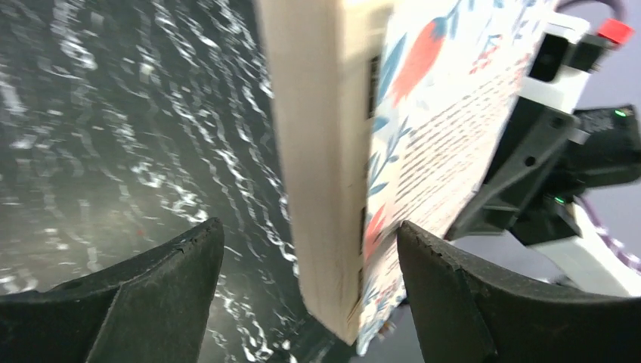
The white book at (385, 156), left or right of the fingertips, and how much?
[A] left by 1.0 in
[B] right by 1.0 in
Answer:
[B]
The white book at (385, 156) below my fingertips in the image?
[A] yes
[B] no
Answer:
[B]
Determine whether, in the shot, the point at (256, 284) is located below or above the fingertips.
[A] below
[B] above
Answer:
[A]
